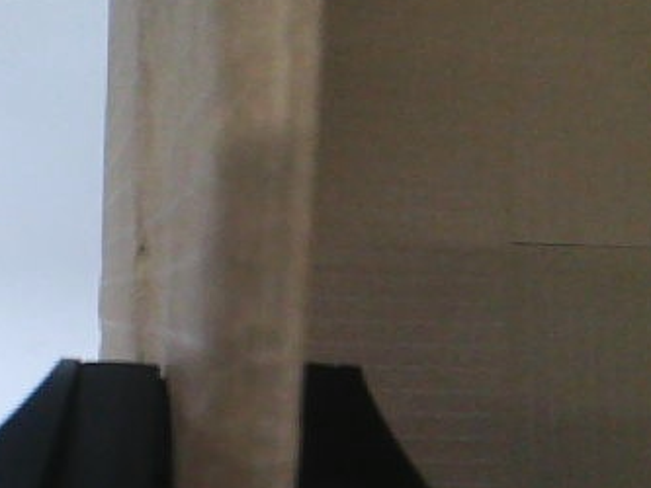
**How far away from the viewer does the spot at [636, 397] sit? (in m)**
0.368 m

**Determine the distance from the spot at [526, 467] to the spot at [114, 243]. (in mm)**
193 mm

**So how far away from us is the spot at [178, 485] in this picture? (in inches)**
3.7 in

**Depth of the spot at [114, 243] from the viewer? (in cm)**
22.4 cm

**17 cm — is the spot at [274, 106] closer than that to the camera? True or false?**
True

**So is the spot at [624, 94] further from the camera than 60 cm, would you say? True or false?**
False

